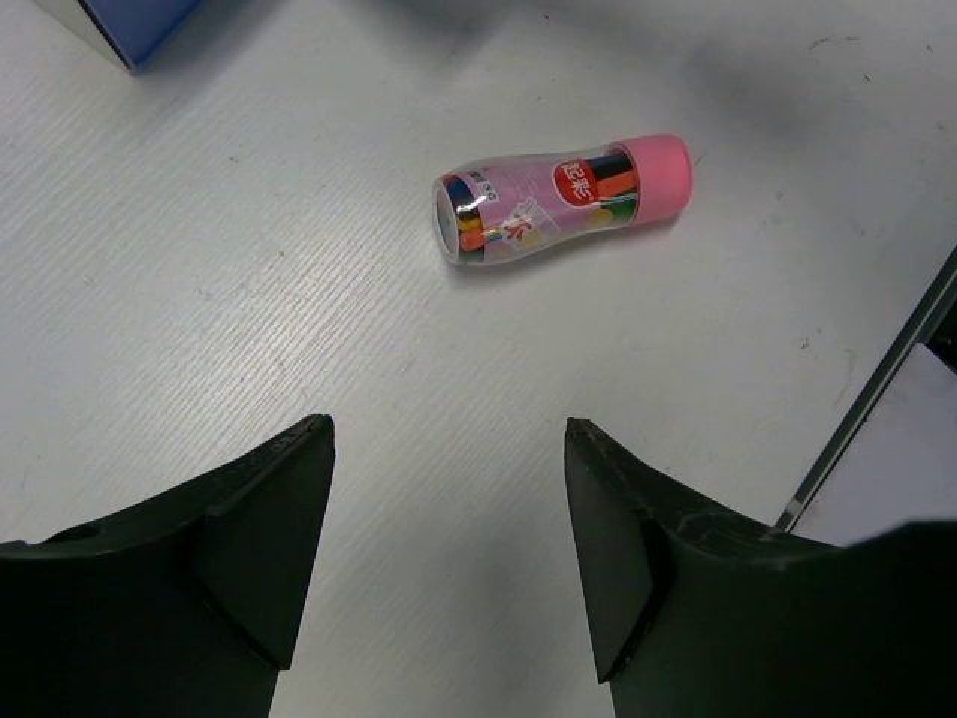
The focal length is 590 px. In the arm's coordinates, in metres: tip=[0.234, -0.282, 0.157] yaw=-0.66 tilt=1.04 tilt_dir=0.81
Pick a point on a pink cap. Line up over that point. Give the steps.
Pink cap: at (660, 156)
Spot straight below the gripper: (407, 439)
Offset right in the image ≈ 0.116 m
Offset up in the image ≈ 0.136 m
Image right, in the arm's axes = (cos(yaw), sin(yaw)) = (cos(-0.66), sin(-0.66)) = (0.790, -0.613)
Image up, in the arm's axes = (-sin(yaw), cos(yaw)) = (0.613, 0.790)
Move = offset right × image right + offset up × image up = 0.116 × (0.790, -0.613) + 0.136 × (0.613, 0.790) = (0.175, 0.036) m
Target = tip + move = (0.234, -0.282) + (0.175, 0.036) = (0.409, -0.246) m
Distance to move = √(0.175² + 0.036²) = 0.179 m
Already lined up (within 0.02 m)? 0.179 ≥ 0.02, so no
